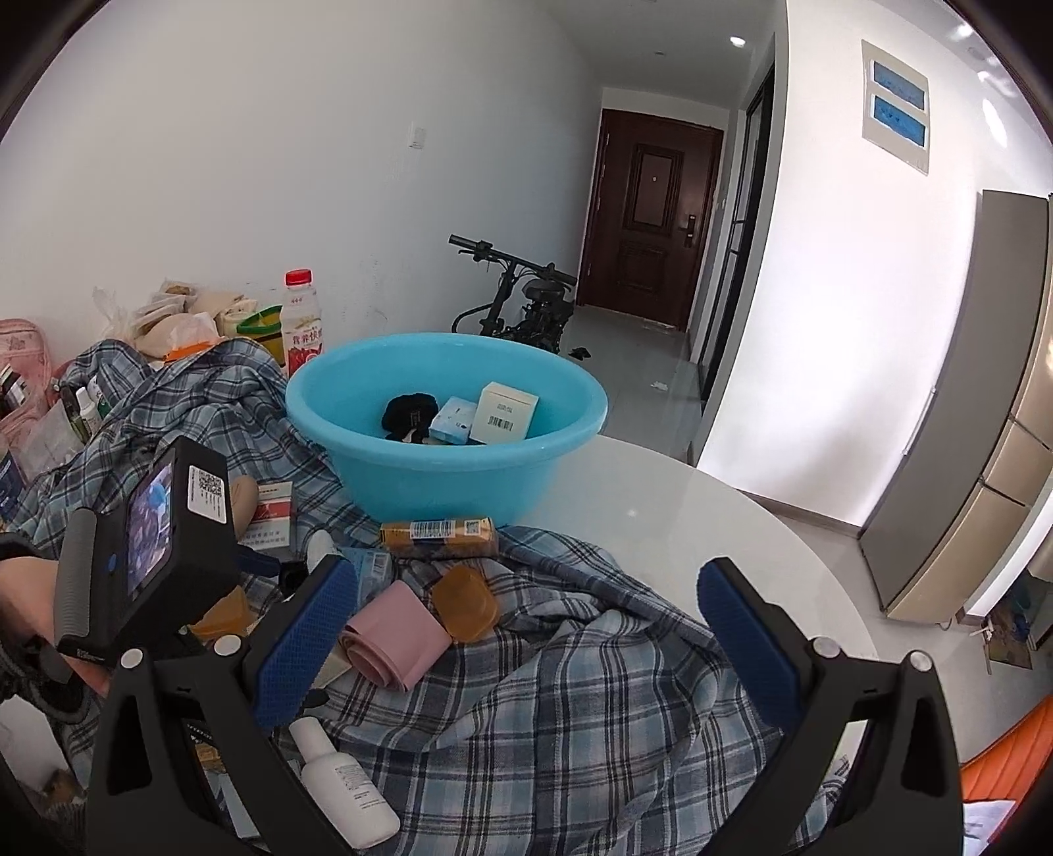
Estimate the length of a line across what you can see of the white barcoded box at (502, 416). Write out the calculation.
Actual size ≈ 5.8 cm
Endpoints: (477, 409), (529, 425)
Apparent size = √((529 − 477)² + (425 − 409)²) = 54 px
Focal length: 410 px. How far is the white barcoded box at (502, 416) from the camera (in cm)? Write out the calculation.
Depth = focal length × actual size / apparent size = 410 × 5.8 / 54 = 44.0 cm
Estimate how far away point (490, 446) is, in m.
0.266
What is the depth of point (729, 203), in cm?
238.7
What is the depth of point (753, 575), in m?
0.358
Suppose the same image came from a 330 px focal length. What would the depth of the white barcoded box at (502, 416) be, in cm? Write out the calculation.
Depth = focal length × actual size / apparent size = 330 × 5.8 / 54 = 35.4 cm
